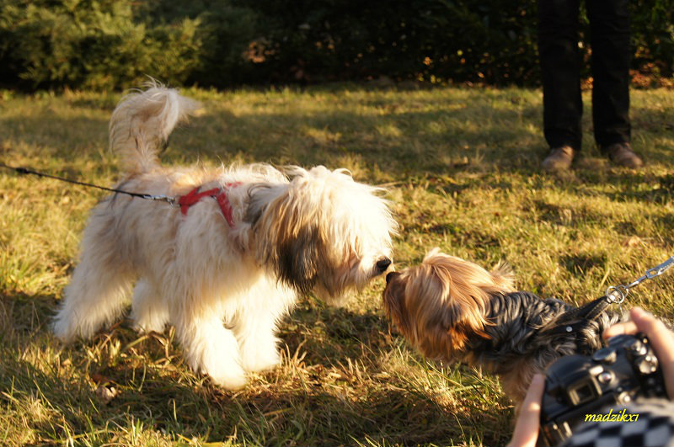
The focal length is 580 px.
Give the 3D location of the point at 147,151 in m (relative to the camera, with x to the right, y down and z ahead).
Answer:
(-1.18, -0.45, 3.59)

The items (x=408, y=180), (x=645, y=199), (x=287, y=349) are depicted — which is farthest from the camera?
(x=408, y=180)

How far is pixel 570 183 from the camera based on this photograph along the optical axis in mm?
5230

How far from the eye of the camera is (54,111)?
29.8ft

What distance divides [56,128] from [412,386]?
7.05 m

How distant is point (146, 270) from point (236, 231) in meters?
0.76

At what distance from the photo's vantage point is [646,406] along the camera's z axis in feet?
3.77

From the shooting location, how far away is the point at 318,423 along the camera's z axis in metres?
2.69

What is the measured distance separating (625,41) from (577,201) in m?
1.75

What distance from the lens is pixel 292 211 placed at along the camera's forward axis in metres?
2.63

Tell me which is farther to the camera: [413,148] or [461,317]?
[413,148]

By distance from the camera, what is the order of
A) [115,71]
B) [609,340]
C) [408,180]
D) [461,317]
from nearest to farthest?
[609,340] → [461,317] → [408,180] → [115,71]

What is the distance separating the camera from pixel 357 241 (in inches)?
107

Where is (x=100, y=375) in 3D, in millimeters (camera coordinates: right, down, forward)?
(-1310, 840, 3195)

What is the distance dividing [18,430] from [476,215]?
3.51m

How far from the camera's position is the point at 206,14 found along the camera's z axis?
10.9 meters

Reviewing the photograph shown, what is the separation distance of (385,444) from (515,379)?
63cm

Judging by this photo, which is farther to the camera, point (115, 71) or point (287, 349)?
point (115, 71)

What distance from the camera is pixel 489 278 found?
2.62 m

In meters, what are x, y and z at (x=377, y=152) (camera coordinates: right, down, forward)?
(0.47, -0.82, 6.67)

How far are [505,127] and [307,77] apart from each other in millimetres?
5484

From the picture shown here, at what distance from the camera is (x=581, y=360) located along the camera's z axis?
1271 mm

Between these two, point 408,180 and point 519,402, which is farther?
point 408,180
